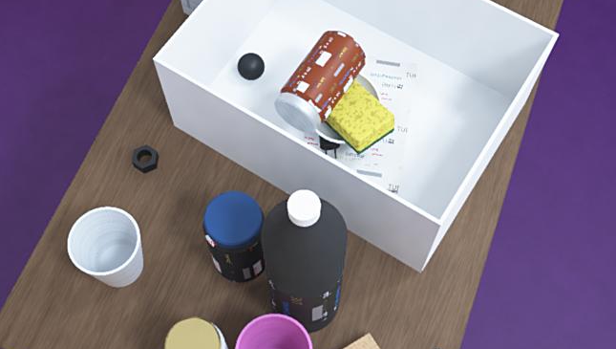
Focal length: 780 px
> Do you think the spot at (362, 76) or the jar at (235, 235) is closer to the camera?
That would be the jar at (235, 235).
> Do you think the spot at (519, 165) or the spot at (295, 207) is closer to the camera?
That would be the spot at (295, 207).
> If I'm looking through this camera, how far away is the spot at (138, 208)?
I'd estimate 105.7 cm.
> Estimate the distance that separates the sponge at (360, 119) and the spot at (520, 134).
~25.0 cm
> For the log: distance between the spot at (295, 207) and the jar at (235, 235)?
roughly 18.9 cm
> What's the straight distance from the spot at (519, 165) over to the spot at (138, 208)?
Roughly 130.3 cm in a straight line.
